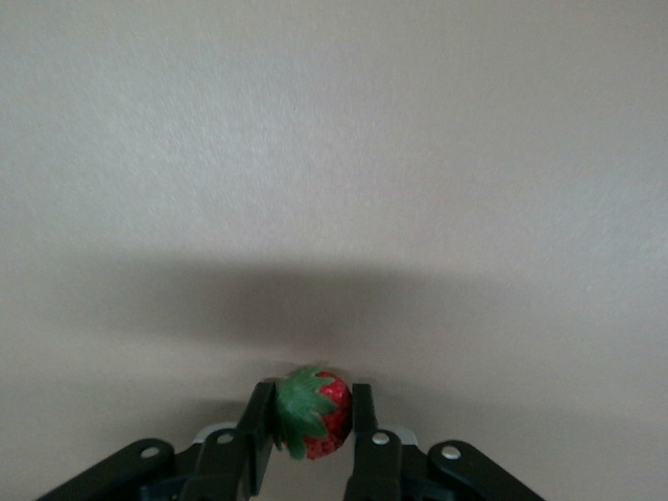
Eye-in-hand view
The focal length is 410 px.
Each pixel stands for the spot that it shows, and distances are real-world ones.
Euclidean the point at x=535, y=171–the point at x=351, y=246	8.6cm
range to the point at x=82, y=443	15.3cm
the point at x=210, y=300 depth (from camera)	15.6cm
